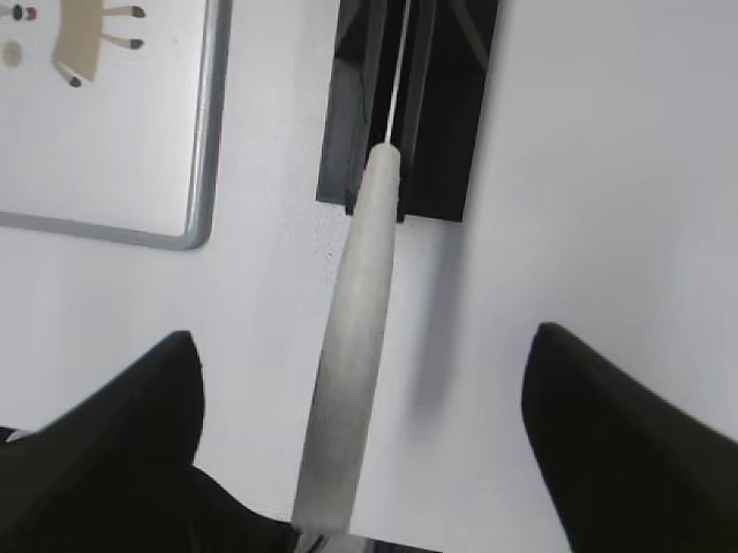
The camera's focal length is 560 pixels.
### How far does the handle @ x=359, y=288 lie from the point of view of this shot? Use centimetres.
16 cm

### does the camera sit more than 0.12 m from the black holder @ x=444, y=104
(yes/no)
Yes

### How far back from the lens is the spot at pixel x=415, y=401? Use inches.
12 in

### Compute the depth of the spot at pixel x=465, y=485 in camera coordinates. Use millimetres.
321 mm

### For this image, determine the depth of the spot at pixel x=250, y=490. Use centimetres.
33 cm

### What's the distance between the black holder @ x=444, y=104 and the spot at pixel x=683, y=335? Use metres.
0.18 m

